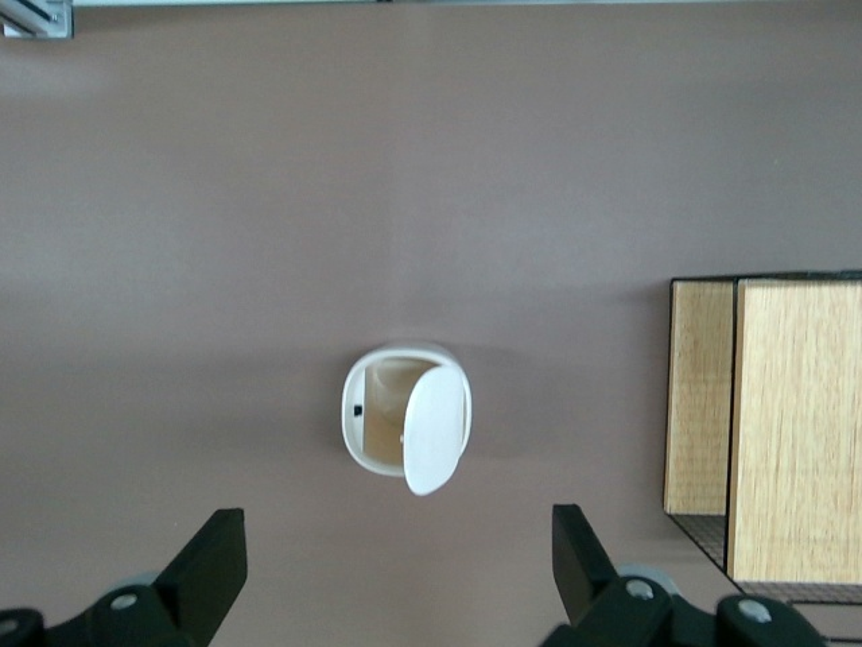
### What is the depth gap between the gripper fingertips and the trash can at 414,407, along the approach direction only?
0.351m

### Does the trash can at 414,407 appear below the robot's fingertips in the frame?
no

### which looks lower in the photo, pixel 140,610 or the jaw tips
pixel 140,610

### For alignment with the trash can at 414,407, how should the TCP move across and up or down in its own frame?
left 0.015m, down 0.074m

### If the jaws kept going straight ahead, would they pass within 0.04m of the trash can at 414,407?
no

